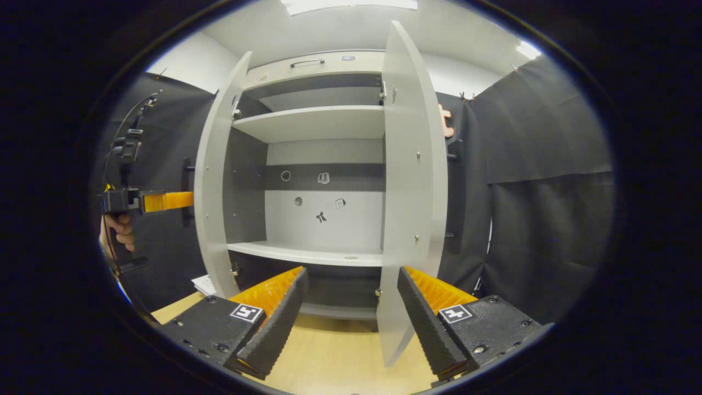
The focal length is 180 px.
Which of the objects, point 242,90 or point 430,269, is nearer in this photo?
point 430,269

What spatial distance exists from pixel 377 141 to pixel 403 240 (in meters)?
0.530

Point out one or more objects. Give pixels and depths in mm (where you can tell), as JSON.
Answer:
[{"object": "handle", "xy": [307, 62]}, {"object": "pale grey shoe cabinet", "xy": [323, 123], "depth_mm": 495}]

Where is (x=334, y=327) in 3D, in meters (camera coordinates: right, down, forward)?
(-0.069, 0.567, 0.530)

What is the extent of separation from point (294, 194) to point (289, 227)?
0.162 m

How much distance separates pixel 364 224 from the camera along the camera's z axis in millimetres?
673

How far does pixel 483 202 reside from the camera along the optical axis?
881 millimetres

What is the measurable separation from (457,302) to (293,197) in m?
0.695

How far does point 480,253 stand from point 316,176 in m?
1.136

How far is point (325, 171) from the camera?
2.215 ft

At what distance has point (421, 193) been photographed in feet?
0.540

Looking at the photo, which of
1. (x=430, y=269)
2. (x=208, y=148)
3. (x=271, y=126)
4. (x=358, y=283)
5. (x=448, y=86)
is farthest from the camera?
(x=448, y=86)

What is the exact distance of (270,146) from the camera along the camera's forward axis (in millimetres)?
684

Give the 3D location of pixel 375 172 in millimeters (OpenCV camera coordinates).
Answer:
(89, -126, 654)

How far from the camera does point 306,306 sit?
0.520m

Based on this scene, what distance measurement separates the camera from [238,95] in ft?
1.295

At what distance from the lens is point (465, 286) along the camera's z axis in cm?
94.0
